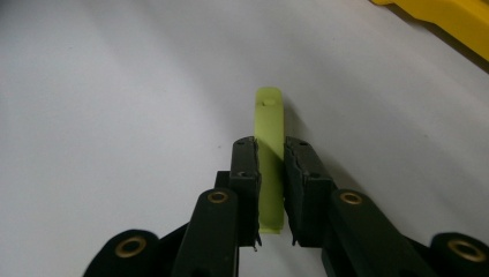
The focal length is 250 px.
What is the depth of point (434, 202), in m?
0.115
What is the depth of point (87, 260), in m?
0.131
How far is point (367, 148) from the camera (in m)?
0.127
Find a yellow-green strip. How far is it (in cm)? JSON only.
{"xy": [269, 104], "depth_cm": 9.7}
